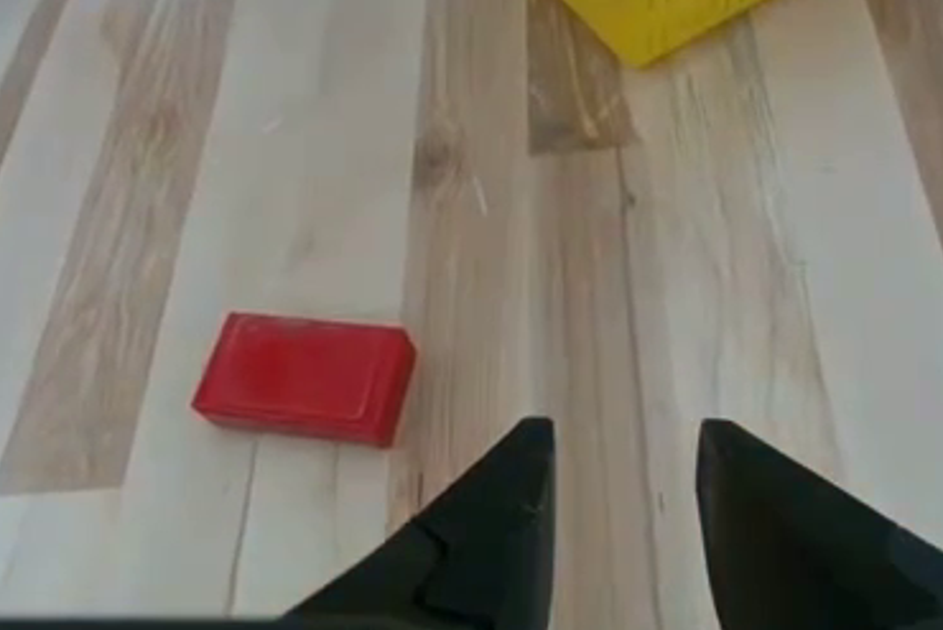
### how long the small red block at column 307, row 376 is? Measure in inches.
2.5 inches.

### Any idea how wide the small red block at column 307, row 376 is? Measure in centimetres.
3.7 centimetres.

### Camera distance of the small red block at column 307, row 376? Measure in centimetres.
25.3 centimetres.

